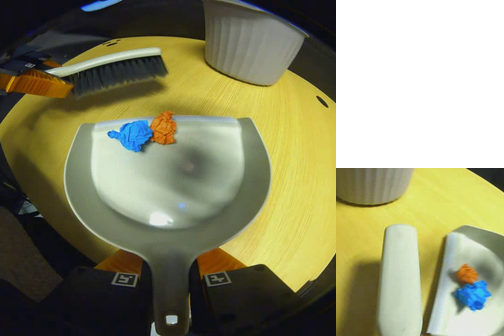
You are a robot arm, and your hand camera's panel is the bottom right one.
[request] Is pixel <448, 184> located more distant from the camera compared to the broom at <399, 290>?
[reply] Yes
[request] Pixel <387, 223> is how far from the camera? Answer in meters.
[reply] 0.278
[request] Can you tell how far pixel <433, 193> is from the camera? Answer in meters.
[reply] 0.358
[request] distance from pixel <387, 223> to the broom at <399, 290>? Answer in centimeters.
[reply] 18.3
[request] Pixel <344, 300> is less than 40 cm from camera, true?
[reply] Yes
